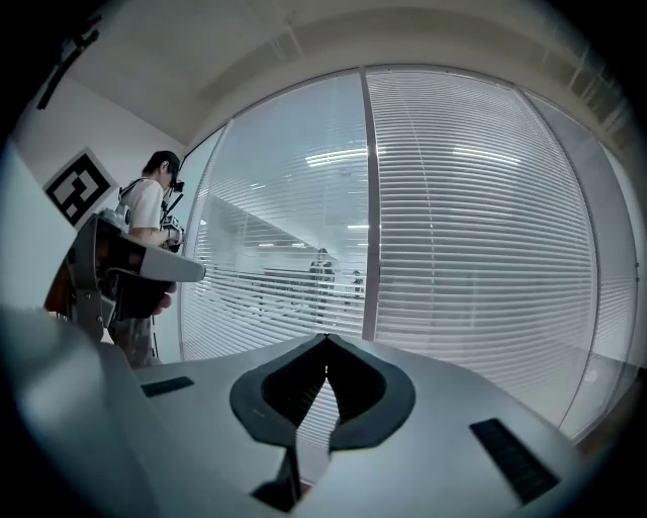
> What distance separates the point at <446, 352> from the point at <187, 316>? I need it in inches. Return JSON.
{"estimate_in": 40.8}
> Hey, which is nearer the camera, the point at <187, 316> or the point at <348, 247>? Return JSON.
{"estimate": "point at <348, 247>"}
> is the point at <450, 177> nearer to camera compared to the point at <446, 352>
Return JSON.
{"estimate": false}
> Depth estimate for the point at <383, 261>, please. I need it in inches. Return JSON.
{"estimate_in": 14.1}
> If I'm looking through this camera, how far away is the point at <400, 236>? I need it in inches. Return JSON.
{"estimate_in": 13.9}
